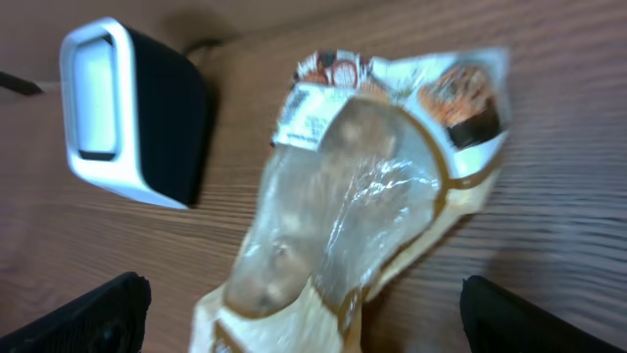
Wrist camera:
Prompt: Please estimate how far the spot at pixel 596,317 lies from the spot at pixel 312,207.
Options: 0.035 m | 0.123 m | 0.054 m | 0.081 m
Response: 0.123 m

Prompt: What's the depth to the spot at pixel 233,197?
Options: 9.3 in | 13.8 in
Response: 9.3 in

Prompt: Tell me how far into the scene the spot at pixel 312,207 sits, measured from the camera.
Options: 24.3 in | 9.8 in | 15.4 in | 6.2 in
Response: 6.2 in

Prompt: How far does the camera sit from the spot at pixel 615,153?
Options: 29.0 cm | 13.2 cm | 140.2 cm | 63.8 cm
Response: 13.2 cm

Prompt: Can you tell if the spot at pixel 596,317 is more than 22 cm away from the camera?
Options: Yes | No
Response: No

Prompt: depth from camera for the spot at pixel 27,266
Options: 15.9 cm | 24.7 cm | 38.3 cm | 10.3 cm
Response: 38.3 cm

